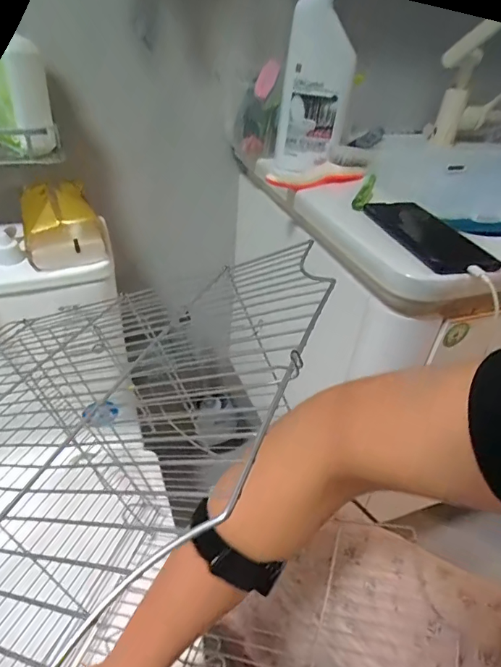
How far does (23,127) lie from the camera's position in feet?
1.83

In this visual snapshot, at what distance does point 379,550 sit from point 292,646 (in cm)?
16.9

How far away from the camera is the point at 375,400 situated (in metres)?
0.27

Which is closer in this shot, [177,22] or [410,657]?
[410,657]

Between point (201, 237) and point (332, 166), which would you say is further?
point (201, 237)

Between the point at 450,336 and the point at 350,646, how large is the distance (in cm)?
34.4

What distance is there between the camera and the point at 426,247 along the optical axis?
0.55 meters

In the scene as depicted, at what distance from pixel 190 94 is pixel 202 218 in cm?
24.8

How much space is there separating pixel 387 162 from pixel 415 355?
58.1 centimetres

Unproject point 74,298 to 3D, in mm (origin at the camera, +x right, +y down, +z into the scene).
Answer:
(-231, -46, 581)

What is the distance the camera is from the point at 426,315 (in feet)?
1.58

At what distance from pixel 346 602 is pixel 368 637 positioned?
0.119 ft

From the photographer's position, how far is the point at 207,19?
0.64m

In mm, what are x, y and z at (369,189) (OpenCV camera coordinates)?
(162, -196, 599)

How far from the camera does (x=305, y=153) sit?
624mm

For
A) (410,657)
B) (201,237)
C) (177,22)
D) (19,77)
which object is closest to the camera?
(410,657)

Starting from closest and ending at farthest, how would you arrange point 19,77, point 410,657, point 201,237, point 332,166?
point 410,657 → point 19,77 → point 332,166 → point 201,237

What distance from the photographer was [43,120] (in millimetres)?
555

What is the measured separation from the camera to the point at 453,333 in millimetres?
493

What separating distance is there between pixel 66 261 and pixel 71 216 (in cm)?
5.6

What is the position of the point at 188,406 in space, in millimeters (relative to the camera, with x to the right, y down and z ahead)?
(-70, 82, 497)

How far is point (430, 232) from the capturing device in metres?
0.52

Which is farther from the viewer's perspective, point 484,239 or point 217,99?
point 217,99
